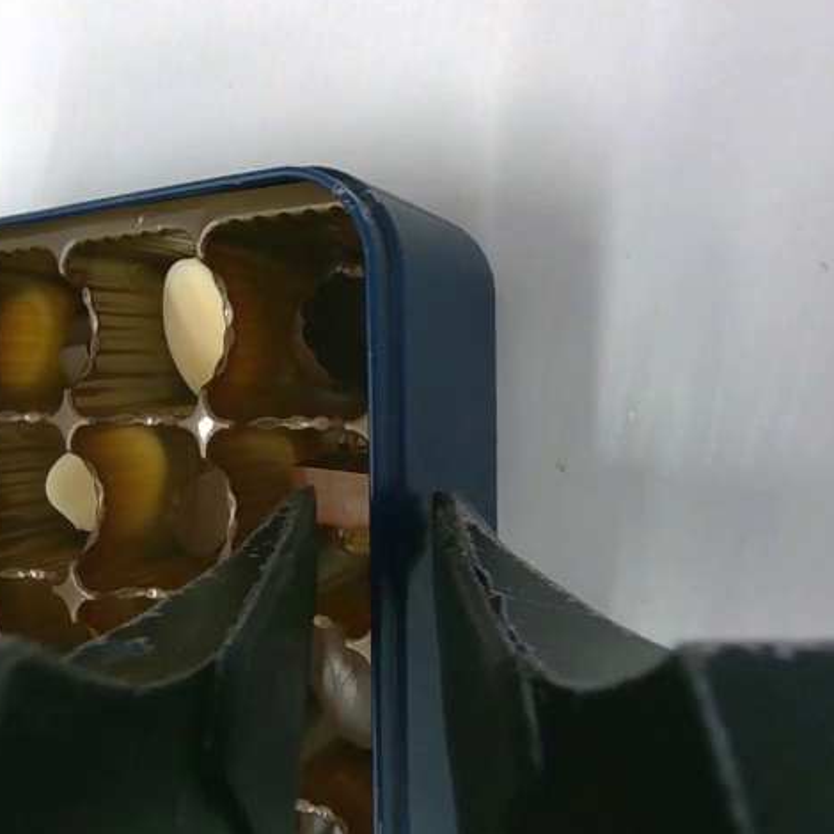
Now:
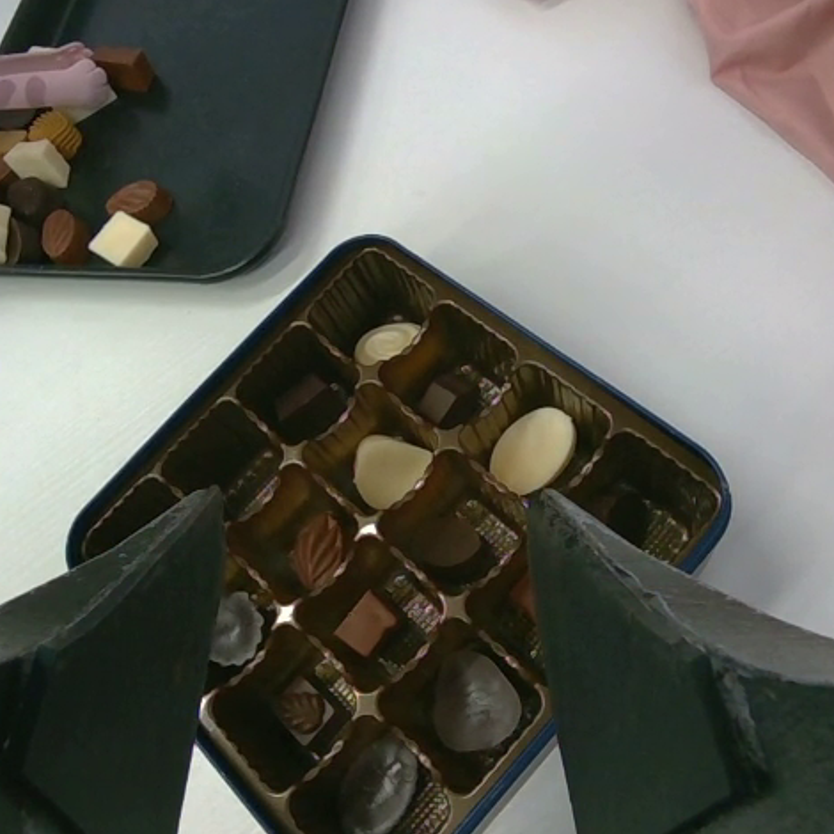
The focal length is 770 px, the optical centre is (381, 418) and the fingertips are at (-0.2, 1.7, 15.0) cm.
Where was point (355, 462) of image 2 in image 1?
[55, 506]
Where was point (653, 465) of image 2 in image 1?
[291, 232]
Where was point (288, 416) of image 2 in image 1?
out of view
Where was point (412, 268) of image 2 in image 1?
out of view
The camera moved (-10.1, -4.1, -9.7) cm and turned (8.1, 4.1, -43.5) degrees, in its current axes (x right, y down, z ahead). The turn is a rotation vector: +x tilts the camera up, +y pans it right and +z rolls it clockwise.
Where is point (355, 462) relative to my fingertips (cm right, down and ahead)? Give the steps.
Match in image 1: (55, 506)
Lens distortion: small
With the camera's turn undone = (55, 506) rotated by (-8.1, -4.1, 43.5) degrees = (-18, 331)
Shift in x = -18 - 355 = -373 px
Pixels from centre = -18 - 381 = -399 px
Depth = (focal length × move right - pixels from centre × move ahead) / shift = (770 × (-10.1) - (-399) × (-9.7)) / (-373) = (-7777 - 3870.3) / (-373) = -11647.3 / (-373) = 31.2 cm
Right of the camera = (x - centre x) × depth / focal length = (355 - 381) × 31.2 / 770 = -1.1 cm
Down from the camera = (y - centre y) × depth / focal length = (462 - 418) × 31.2 / 770 = 1.8 cm
From the fingertips = (right, down, depth) - fingertips = (-1.1, 1.8, 31.2) - (-0.2, 1.7, 15.0) = (-0.9, 0.1, 16.2) cm
If I closed now, would that point be between the fingertips? no
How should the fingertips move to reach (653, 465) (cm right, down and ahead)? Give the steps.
Match in image 1: (291, 232)
Lens distortion: small
With the camera's turn undone = (291, 232) rotated by (-8.1, -4.1, 43.5) degrees = (354, 304)
Shift in x = 354 - 653 = -299 px
Pixels from centre = 354 - 381 = -27 px
Depth = (focal length × move right - pixels from centre × move ahead) / shift = (770 × (-10.1) - (-27) × (-9.7)) / (-299) = (-7777 - 261.9) / (-299) = -8038.9 / (-299) = 26.9 cm
Right of the camera = (x - centre x) × depth / focal length = (653 - 381) × 26.9 / 770 = 9.5 cm
Down from the camera = (y - centre y) × depth / focal length = (465 - 418) × 26.9 / 770 = 1.6 cm
From the fingertips = (right, down, depth) - fingertips = (9.5, 1.6, 26.9) - (-0.2, 1.7, 15.0) = (9.7, -0.1, 11.9) cm
If I closed now, would that point be between the fingertips? no
